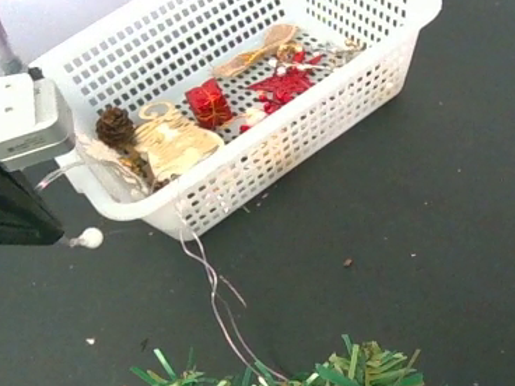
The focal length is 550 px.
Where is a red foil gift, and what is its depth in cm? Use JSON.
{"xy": [209, 104], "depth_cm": 55.6}
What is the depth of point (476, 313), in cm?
41.9
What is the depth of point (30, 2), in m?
0.60
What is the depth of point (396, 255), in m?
0.46
